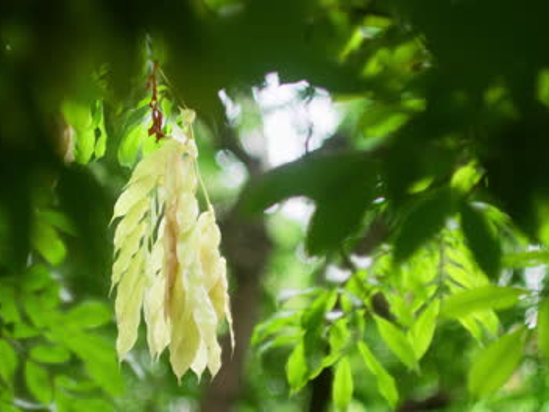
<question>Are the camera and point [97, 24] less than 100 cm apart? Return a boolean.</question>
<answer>True</answer>
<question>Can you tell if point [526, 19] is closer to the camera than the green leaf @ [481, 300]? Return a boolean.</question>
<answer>True</answer>
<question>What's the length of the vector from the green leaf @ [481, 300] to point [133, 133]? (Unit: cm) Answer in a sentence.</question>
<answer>The actual distance between the green leaf @ [481, 300] and point [133, 133] is close to 43.6 cm.</answer>
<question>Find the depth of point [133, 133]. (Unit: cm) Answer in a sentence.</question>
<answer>The distance between the lens and point [133, 133] is 150.1 cm.</answer>
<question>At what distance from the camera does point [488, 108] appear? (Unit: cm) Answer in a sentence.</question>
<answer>The camera is separated from point [488, 108] by 86.4 cm.</answer>
